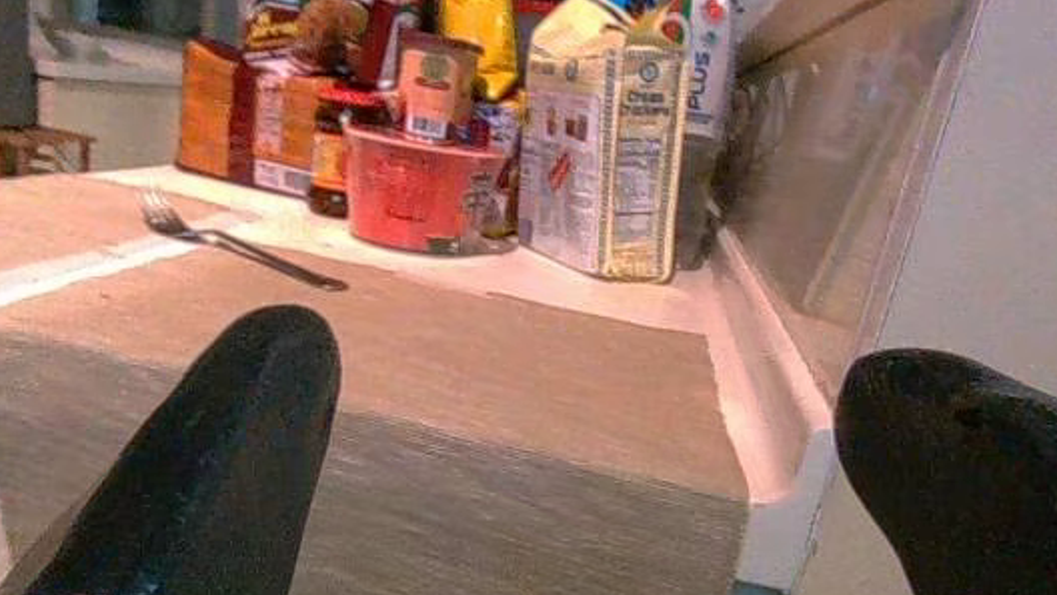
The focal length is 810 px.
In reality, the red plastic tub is 104 mm wide.
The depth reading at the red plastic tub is 579 mm.
